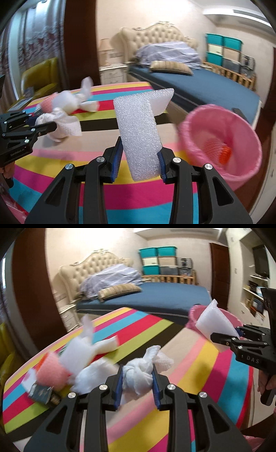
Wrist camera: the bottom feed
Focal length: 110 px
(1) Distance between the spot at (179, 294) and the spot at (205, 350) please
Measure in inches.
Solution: Somewhere around 43.7 in.
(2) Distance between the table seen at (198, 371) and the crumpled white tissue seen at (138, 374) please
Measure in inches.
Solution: Somewhere around 6.1 in.
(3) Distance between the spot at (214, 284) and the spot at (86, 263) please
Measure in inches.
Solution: Somewhere around 144.7 in.
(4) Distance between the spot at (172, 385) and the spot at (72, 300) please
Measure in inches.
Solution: Somewhere around 79.6 in.
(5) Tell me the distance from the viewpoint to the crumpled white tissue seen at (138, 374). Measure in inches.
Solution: That's 3.8 in.
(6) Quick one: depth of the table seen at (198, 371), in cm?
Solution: Somewhere near 18.7 cm.
